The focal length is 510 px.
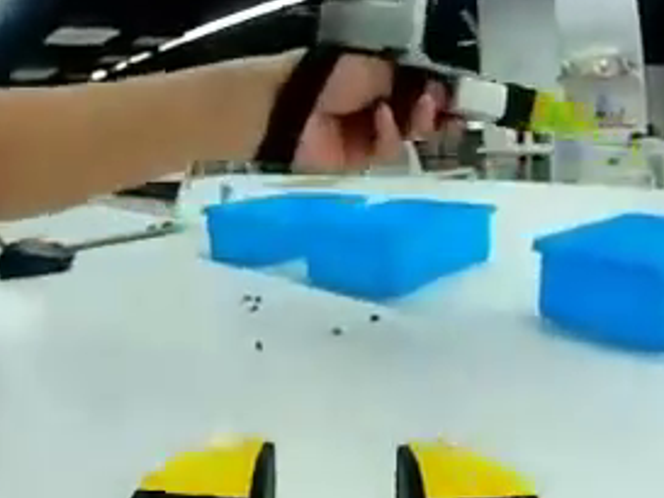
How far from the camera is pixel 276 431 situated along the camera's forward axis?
22.9 centimetres

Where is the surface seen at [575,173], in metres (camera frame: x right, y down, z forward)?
(1.170, -0.344, 2.253)

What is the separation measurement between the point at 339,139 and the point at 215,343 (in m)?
0.156

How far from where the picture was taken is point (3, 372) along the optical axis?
0.274 meters

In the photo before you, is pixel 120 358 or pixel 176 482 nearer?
pixel 176 482

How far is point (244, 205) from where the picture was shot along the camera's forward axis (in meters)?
0.627

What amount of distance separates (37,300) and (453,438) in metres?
0.394

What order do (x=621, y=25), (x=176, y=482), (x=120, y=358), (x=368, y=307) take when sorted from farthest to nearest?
1. (x=621, y=25)
2. (x=368, y=307)
3. (x=120, y=358)
4. (x=176, y=482)

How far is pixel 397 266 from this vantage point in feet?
1.329

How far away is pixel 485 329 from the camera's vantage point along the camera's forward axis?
332 millimetres

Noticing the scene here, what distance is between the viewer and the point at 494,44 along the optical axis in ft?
15.672

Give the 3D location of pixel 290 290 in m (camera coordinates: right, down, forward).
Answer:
(-0.036, 0.036, 0.441)

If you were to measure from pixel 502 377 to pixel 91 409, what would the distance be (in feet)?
0.723

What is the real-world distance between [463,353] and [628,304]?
0.106 m

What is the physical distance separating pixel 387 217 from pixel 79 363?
0.356 metres

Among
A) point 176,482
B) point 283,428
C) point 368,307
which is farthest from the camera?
point 368,307

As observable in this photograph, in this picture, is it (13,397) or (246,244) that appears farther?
(246,244)

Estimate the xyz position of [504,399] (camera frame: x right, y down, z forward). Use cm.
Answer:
(8.6, 7.7, 24.1)

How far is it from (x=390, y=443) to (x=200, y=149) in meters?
0.193

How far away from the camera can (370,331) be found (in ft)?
1.132

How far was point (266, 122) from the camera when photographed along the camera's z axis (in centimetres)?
29.5

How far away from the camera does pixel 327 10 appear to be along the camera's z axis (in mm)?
299

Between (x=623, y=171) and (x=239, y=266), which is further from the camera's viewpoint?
(x=623, y=171)
